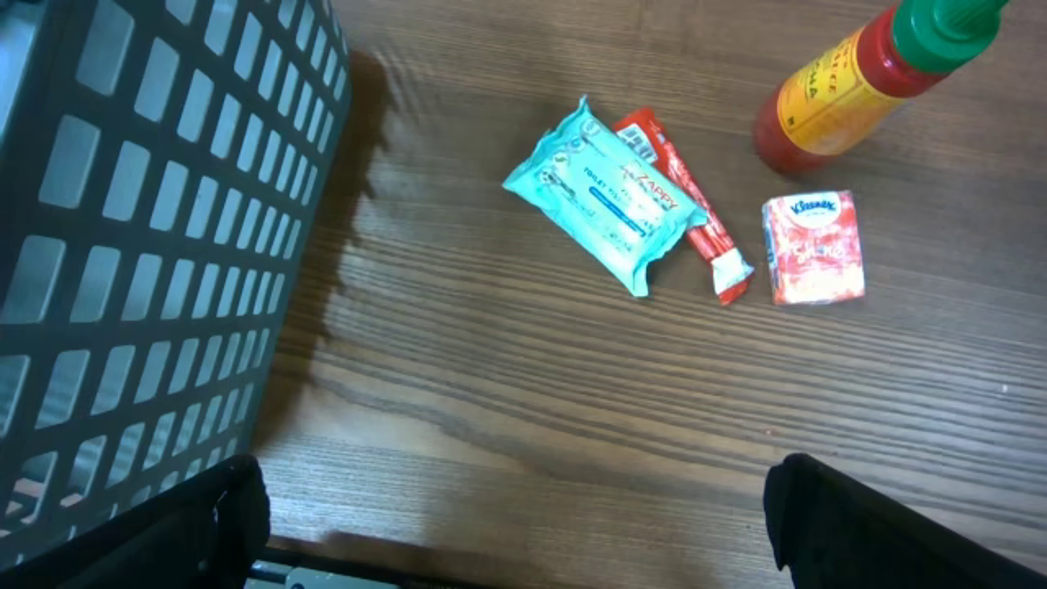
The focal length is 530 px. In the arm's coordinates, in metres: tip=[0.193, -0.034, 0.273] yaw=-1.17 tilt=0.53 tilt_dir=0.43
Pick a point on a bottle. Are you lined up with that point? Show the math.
Bottle: pixel (823, 112)
Spot straight below the gripper: (530, 371)
Gap right in the image ≈ 0.168 m
Gap up in the image ≈ 0.156 m
Image right, in the arm's axes = (cos(yaw), sin(yaw)) = (cos(-1.17), sin(-1.17)) = (0.390, -0.921)
Image up, in the arm's axes = (-sin(yaw), cos(yaw)) = (0.921, 0.390)
Move = gap right × image right + gap up × image up = 0.168 × (0.390, -0.921) + 0.156 × (0.921, 0.390) = (0.209, -0.094) m
Goal = tip + move = (0.193, -0.034) + (0.209, -0.094) = (0.402, -0.128) m
Distance to move = √(0.209² + (-0.094)²) = 0.229 m
Lined up (within 0.02 m)? 0.229 ≥ 0.02, so no
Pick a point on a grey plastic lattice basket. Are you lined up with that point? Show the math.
Grey plastic lattice basket: pixel (172, 121)
Spot straight below the gripper: (530, 371)
Gap right in the image ≈ -0.130 m
Gap up in the image ≈ 0.103 m
Image right, in the arm's axes = (cos(yaw), sin(yaw)) = (cos(-1.17), sin(-1.17)) = (0.390, -0.921)
Image up, in the arm's axes = (-sin(yaw), cos(yaw)) = (0.921, 0.390)
Move = gap right × image right + gap up × image up = -0.130 × (0.390, -0.921) + 0.103 × (0.921, 0.390) = (0.044, 0.160) m
Goal = tip + move = (0.193, -0.034) + (0.044, 0.160) = (0.237, 0.126) m
Distance to move = √(0.044² + 0.160²) = 0.166 m
Lined up (within 0.02 m)? 0.166 ≥ 0.02, so no
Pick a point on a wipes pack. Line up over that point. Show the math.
Wipes pack: pixel (583, 179)
Spot straight below the gripper: (530, 371)
Gap right in the image ≈ 0.035 m
Gap up in the image ≈ 0.131 m
Image right, in the arm's axes = (cos(yaw), sin(yaw)) = (cos(-1.17), sin(-1.17)) = (0.390, -0.921)
Image up, in the arm's axes = (-sin(yaw), cos(yaw)) = (0.921, 0.390)
Move = gap right × image right + gap up × image up = 0.035 × (0.390, -0.921) + 0.131 × (0.921, 0.390) = (0.134, 0.019) m
Goal = tip + move = (0.193, -0.034) + (0.134, 0.019) = (0.327, -0.015) m
Distance to move = √(0.134² + 0.019²) = 0.135 m
Lined up to begin with (within 0.02 m)? 0.135 ≥ 0.02, so no
